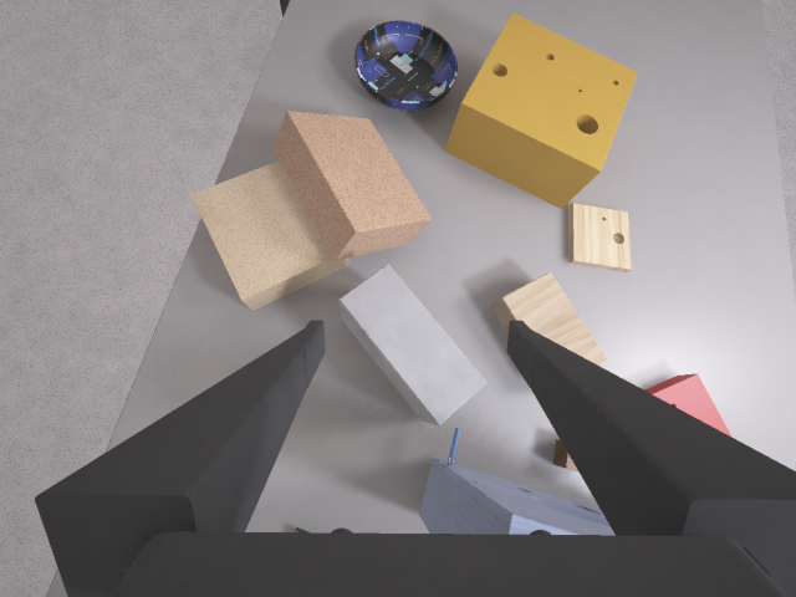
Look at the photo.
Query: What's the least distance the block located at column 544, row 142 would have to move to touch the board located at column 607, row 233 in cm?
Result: 0.7 centimeters
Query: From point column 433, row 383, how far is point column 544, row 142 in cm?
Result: 25.9 centimeters
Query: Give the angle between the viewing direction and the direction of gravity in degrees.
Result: 17°
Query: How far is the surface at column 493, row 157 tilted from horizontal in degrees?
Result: 90°
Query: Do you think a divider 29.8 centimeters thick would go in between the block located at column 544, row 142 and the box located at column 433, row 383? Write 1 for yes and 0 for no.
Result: 0
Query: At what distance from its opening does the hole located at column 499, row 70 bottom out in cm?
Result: 0.9 centimeters
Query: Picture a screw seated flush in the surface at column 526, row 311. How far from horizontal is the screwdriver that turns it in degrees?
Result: 90°
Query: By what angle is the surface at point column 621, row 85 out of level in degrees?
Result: 2°
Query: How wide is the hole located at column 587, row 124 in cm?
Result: 2.4 centimeters
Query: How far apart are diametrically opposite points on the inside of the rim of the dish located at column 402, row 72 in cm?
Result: 11.6 centimeters
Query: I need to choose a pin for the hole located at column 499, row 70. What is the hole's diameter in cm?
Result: 1.7 centimeters
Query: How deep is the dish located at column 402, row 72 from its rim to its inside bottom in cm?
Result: 2.5 centimeters
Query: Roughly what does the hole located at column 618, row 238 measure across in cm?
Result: 1.4 centimeters
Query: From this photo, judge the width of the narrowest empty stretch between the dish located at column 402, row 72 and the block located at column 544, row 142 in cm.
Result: 2.6 centimeters
